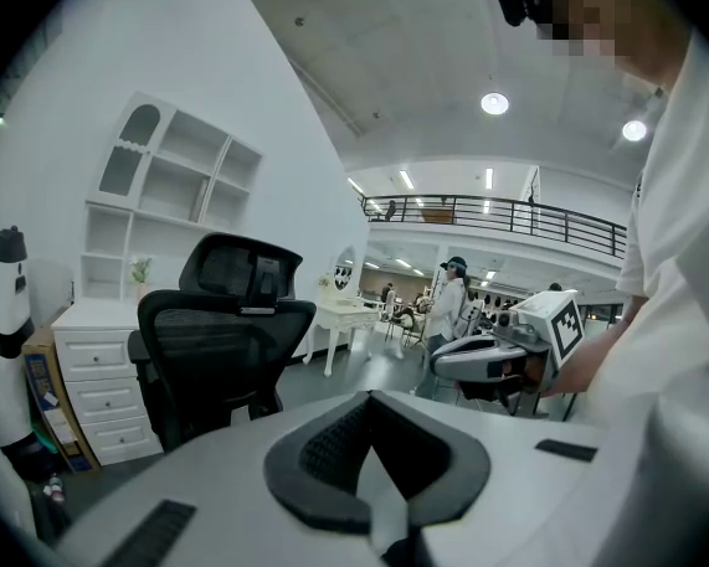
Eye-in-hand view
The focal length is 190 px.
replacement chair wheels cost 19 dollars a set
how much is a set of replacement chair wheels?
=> 19 dollars
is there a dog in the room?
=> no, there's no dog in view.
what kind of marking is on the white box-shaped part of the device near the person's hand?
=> a black and white square marker
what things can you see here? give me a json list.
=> ["office chair", "white cabinet with shelves", "drawers", "vanity table", "mirror", "plant", "cardboard box", "black gripper jaws", "handheld device", "people", "balcony railing", "ceiling lights"]
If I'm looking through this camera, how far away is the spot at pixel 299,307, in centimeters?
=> 60 cm
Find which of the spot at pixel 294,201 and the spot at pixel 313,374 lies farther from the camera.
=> The spot at pixel 313,374
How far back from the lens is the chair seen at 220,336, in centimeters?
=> 42 cm
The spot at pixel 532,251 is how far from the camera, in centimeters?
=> 307 cm
